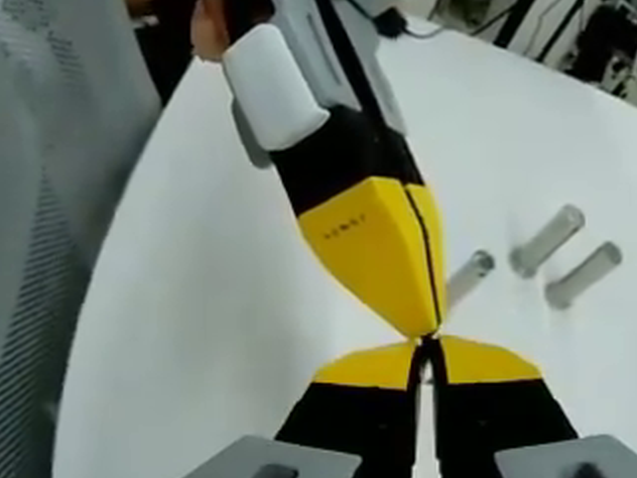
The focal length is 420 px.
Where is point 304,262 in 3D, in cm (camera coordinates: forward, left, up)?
(25.3, 0.9, -1.4)

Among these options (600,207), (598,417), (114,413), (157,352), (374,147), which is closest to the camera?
(374,147)

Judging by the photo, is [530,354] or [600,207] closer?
[530,354]

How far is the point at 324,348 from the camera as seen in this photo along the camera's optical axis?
0.227 metres

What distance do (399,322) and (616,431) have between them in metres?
0.238

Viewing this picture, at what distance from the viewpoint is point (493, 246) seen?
0.294 meters

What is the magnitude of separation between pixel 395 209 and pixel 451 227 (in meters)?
0.202

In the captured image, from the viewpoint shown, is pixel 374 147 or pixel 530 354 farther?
pixel 530 354

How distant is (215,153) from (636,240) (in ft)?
1.309

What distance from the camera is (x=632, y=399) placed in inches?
9.35

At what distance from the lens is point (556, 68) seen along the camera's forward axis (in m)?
1.830

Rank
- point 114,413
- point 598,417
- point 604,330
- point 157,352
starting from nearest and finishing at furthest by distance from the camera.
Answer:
1. point 114,413
2. point 157,352
3. point 598,417
4. point 604,330

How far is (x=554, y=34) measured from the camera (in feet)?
5.010

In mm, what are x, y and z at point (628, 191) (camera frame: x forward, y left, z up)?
(386, -351, 41)

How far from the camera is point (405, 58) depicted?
41.1cm

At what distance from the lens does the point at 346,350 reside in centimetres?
22.9

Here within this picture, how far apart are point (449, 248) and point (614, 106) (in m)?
0.472

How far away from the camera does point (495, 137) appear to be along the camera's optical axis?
37.2cm

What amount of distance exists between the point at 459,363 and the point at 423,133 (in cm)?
28.5

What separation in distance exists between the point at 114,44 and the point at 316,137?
21.8 cm

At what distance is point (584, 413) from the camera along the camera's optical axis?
22.7cm

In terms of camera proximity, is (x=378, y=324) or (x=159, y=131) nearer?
(x=378, y=324)

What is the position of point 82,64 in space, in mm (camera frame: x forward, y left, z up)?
(220, 156, 97)
